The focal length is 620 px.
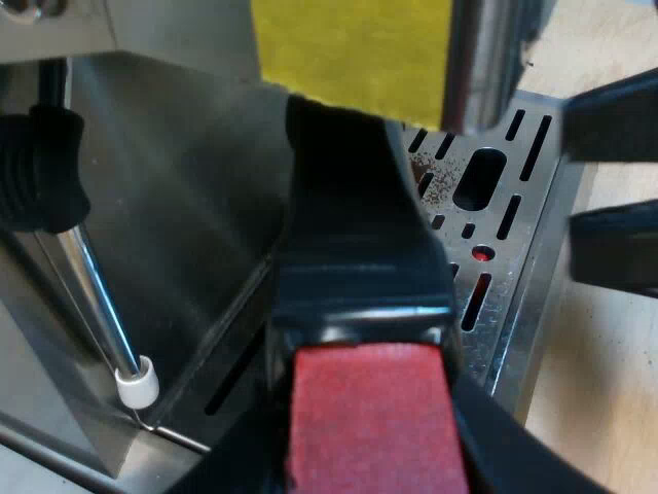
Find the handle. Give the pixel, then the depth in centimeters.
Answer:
(355, 226), 8.8 centimeters

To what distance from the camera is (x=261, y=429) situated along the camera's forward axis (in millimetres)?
88

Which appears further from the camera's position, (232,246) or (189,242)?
(232,246)

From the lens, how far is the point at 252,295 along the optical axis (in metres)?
0.28

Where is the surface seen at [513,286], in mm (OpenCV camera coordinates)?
(81, 11, 288)

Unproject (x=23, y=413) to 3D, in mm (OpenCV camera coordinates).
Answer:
(-113, 54, 226)

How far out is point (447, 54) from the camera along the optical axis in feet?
0.23

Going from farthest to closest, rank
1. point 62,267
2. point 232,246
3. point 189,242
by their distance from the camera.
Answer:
point 232,246
point 189,242
point 62,267

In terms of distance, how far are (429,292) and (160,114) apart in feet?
0.46

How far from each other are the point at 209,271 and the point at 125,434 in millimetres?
68

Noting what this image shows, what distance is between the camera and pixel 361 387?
7.4 cm

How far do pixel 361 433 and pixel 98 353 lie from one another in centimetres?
15.1

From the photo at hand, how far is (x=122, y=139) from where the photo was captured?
0.18 metres

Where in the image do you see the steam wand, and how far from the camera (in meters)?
[100, 298], 0.181 meters

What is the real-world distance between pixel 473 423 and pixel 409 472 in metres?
0.02

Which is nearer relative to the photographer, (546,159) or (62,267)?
(62,267)

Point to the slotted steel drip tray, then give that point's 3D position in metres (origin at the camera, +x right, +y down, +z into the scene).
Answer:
(535, 298), at (0.090, 0.017, 0.286)

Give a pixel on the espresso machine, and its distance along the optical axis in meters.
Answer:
[185, 206], 0.220 meters

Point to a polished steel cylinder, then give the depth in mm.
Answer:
(478, 62), 69 mm

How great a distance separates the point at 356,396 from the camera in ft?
0.24

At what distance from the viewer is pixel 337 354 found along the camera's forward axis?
0.08 metres

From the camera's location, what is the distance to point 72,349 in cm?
18.7
